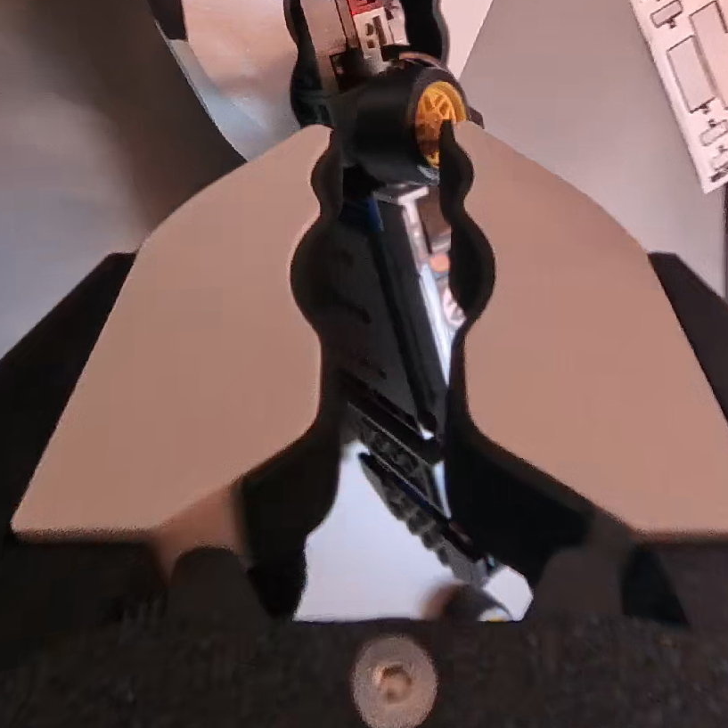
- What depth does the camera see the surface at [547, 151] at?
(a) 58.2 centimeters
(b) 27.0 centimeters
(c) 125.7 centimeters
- (b)
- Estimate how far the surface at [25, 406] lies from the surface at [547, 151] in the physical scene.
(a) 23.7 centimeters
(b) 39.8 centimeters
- (a)
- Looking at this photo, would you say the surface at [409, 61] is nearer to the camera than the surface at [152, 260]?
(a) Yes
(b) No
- (b)
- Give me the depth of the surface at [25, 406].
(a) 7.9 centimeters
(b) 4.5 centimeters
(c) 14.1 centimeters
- (a)
